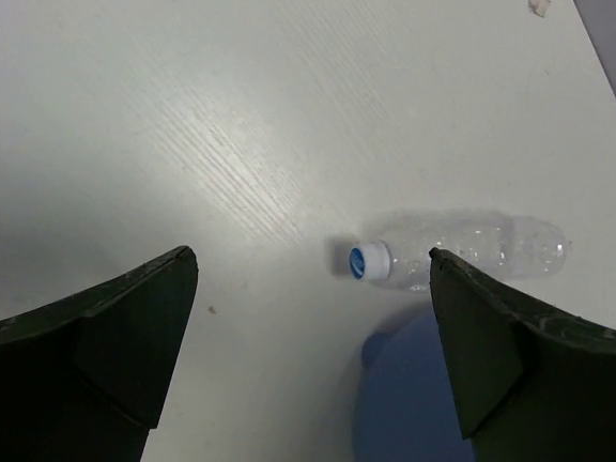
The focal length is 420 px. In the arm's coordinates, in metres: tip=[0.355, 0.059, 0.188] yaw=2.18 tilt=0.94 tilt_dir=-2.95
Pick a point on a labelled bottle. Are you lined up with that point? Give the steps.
Labelled bottle: at (509, 247)
Where the gripper would land if lowered vertically: (204, 221)
Error right in the image ≈ 0.255 m
Error up in the image ≈ -0.029 m
Image right, in the arm's axes = (cos(yaw), sin(yaw)) = (cos(2.18), sin(2.18)) = (-0.572, 0.820)
Image up, in the arm's axes = (-sin(yaw), cos(yaw)) = (-0.820, -0.572)
Move = error right × image right + error up × image up = 0.255 × (-0.572, 0.820) + (-0.029) × (-0.820, -0.572) = (-0.122, 0.226) m
New position = tip + move = (0.355, 0.059) + (-0.122, 0.226) = (0.233, 0.285) m
Distance to move = √((-0.122)² + 0.226²) = 0.257 m
Lined up (within 0.02 m)? 0.257 ≥ 0.02, so no
